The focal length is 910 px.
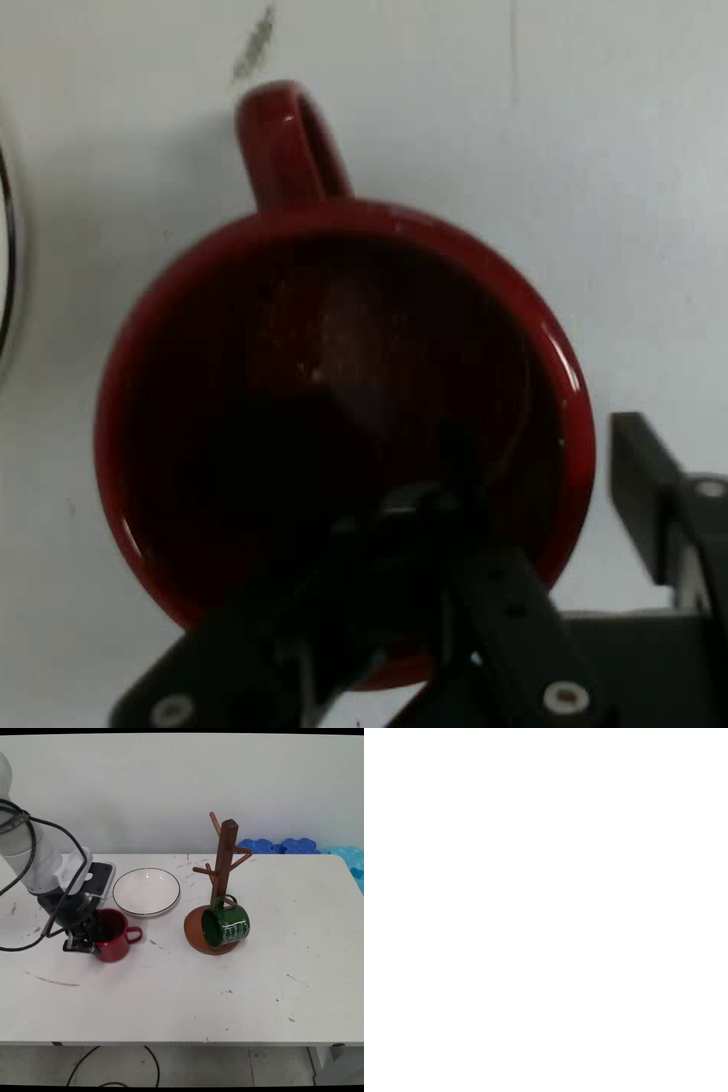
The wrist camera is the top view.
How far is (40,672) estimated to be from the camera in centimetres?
29.7

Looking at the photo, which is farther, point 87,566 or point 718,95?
point 87,566

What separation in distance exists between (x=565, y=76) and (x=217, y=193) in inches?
4.02

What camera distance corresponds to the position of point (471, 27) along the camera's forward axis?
251 millimetres

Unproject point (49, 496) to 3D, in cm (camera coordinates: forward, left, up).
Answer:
(28.6, 9.6, -4.1)

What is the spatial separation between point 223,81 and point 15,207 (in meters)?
0.070

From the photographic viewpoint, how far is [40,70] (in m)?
0.264

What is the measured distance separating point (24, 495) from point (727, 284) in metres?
0.217

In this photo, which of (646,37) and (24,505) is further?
(24,505)

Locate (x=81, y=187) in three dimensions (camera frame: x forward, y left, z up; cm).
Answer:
(26.8, 8.1, 5.1)

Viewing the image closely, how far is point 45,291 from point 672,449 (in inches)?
7.44

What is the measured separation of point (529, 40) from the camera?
0.250m

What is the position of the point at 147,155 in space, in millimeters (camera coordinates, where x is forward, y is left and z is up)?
(265, 61, 60)

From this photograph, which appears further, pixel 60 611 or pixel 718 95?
pixel 60 611

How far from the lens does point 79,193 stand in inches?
10.58

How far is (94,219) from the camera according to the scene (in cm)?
27.0

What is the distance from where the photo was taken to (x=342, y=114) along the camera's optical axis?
0.257m

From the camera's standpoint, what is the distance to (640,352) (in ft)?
0.855

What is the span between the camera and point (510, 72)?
0.252 m

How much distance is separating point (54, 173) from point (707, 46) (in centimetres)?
18.5
